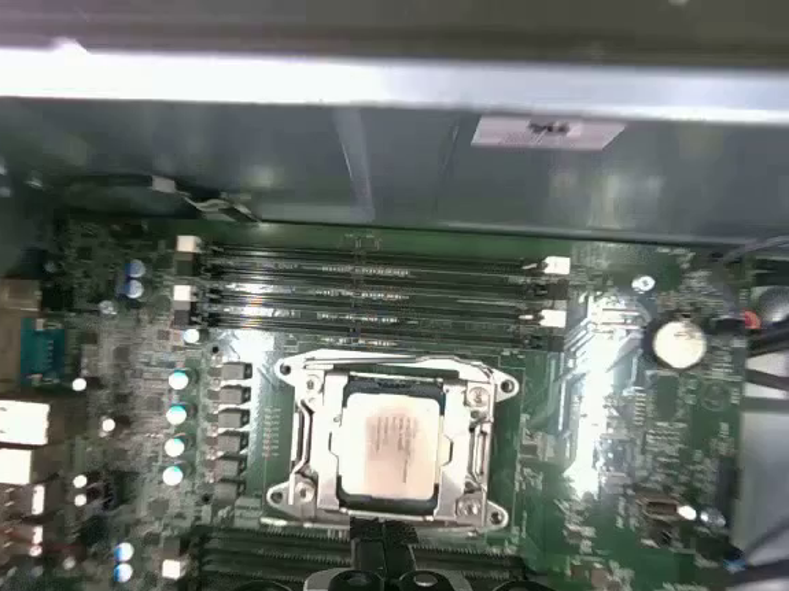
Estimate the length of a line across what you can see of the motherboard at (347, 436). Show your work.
True span ≈ 21.7 cm
Edges: (74, 436), (737, 436)
Span in pixels = 737 - 74 = 663 px
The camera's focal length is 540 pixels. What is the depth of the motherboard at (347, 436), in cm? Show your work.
Depth = focal length * true span / span in pixels = 540 * 21.7 / 663 = 17.7 cm
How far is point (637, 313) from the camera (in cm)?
17.0
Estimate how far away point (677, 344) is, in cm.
16.8
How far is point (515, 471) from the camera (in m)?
0.169
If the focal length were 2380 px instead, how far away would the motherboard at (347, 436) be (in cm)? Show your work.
Depth = focal length * true span / span in pixels = 2380 * 21.7 / 663 = 77.9 cm
